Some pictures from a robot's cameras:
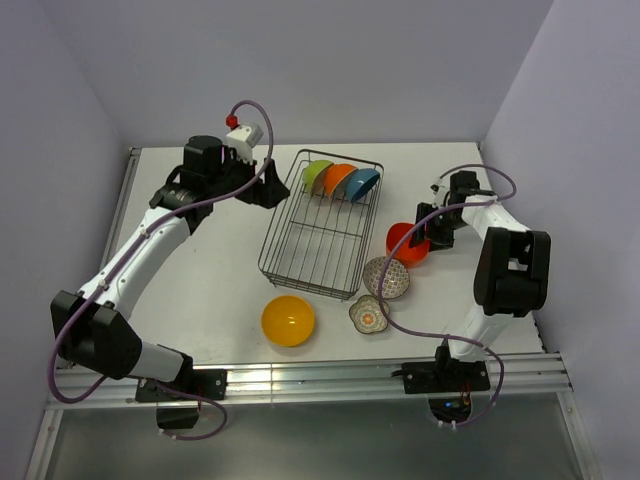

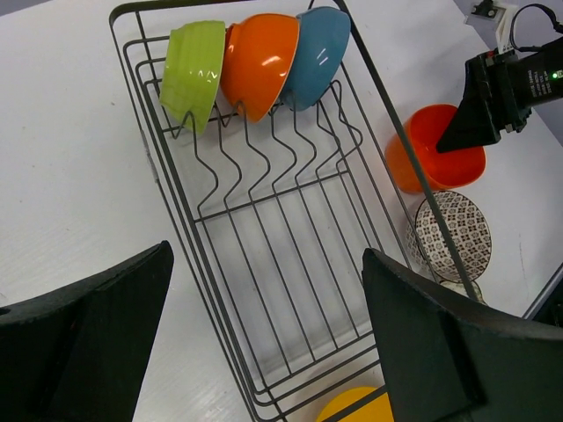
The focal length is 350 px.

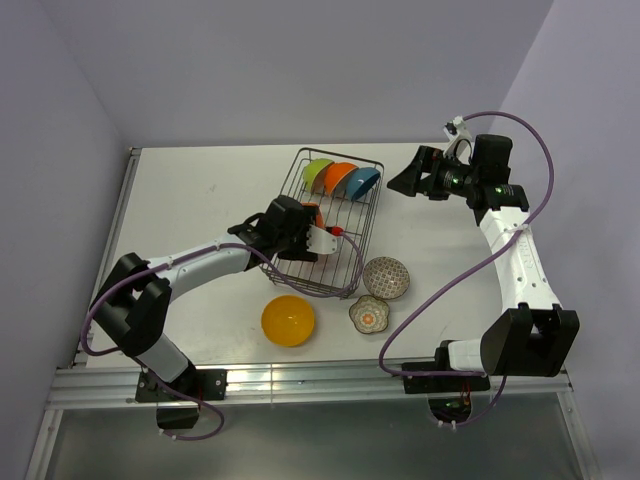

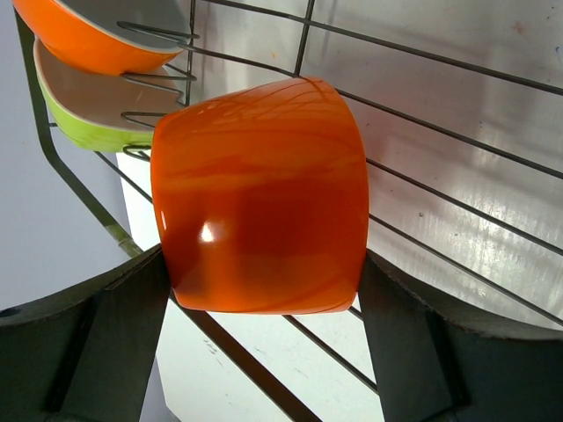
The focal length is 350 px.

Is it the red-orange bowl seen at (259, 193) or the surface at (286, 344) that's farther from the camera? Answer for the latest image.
The surface at (286, 344)
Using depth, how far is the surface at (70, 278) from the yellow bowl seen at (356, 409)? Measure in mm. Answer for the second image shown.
324 millimetres
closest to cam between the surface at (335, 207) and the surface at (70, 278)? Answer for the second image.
The surface at (70, 278)
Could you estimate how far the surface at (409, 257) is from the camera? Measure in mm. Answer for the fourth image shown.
217 millimetres
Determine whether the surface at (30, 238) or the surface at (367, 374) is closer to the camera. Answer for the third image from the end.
The surface at (30, 238)
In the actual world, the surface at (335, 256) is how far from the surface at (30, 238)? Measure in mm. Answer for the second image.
332 millimetres
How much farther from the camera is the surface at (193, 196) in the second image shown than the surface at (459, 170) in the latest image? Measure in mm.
211 millimetres
